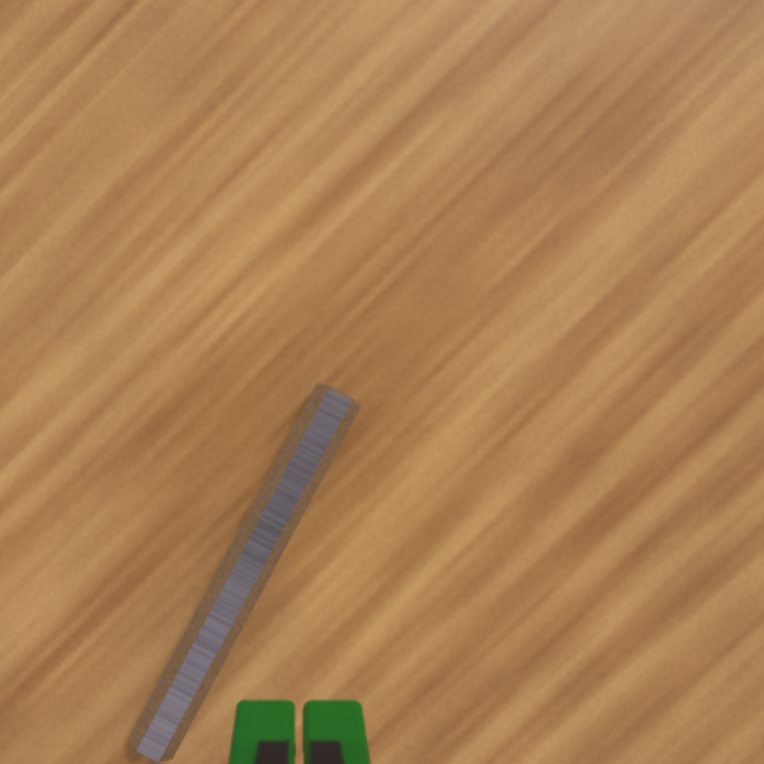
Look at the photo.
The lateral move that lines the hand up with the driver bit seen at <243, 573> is 0.4 inches to the left.
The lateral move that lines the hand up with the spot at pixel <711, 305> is 2.8 inches to the right.
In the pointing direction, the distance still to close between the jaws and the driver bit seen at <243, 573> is 1.7 inches.
